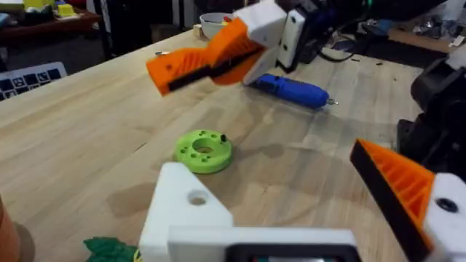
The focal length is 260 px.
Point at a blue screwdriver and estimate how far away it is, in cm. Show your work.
Location: (291, 89)
Endpoints: (288, 101), (295, 80)
Span in pixels = sqrt((295 - 288)**2 + (101 - 80)**2) = 22 px
Physical span ~ 4.6 cm
Depth = focal length * physical span / span in pixels = 260 * 4.6 / 22 = 54.4 cm
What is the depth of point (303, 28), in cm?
28.7
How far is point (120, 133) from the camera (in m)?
0.46
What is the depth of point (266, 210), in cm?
34.8
